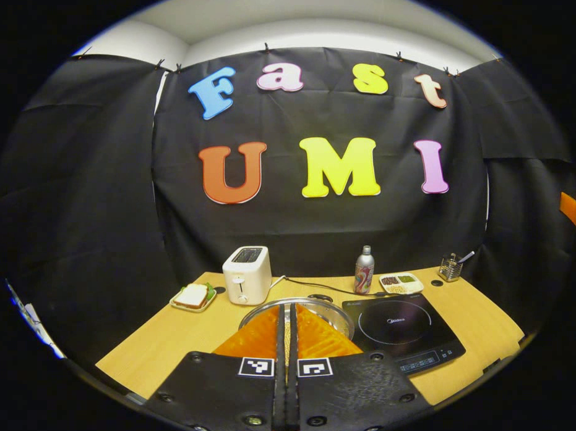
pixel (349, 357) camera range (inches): 2.5
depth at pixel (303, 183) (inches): 30.1
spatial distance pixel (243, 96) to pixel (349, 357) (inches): 37.0
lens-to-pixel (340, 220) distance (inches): 31.0
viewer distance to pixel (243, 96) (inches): 27.5
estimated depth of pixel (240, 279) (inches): 21.4
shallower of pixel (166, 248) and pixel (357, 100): pixel (357, 100)
